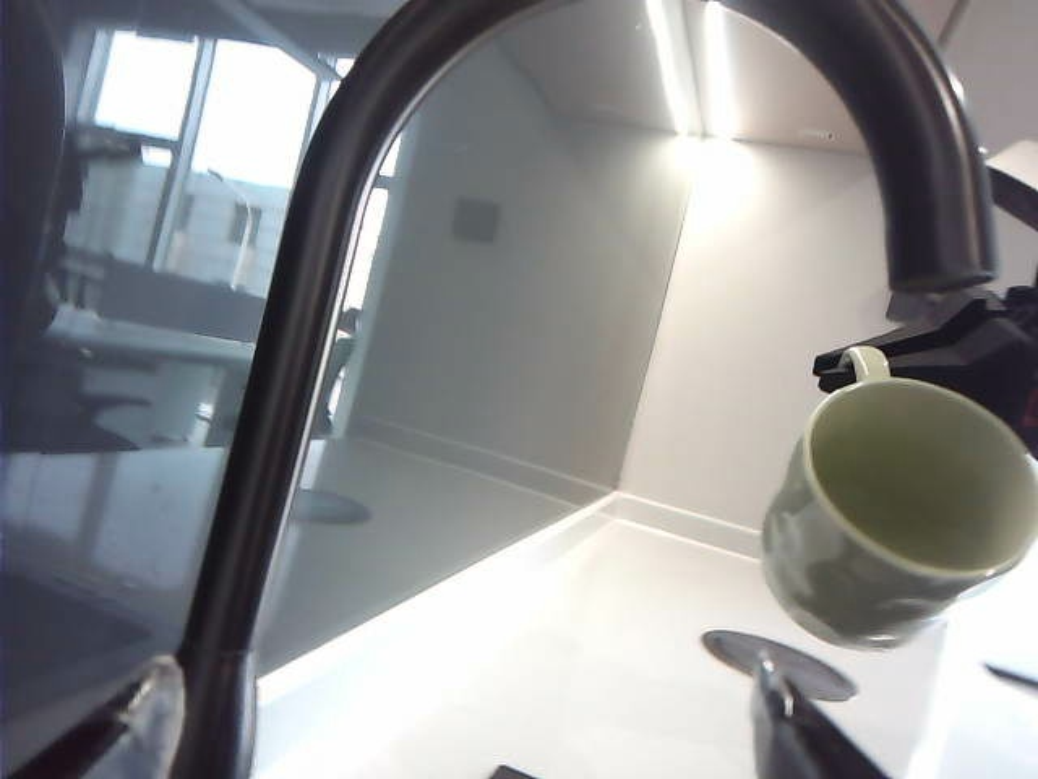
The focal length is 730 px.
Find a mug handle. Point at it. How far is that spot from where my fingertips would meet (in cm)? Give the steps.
Where the fingertips would meet: at (460, 686), depth ~ 9.5 cm
Mug handle: at (870, 364), depth ~ 35.2 cm
Forward = object depth - fingertip depth = 35.2 - 9.5 = 25.7 cm
Right of the fingertips ~ 17.0 cm
Down from the fingertips ~ -5.1 cm
Distance = sqrt(forward**2 + right**2 + down**2) = sqrt(25.7**2 + 17.0**2 + (-5.1)**2) = 31.2 cm
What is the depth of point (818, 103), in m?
1.068
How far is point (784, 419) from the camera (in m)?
1.218
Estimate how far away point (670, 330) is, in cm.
128.3
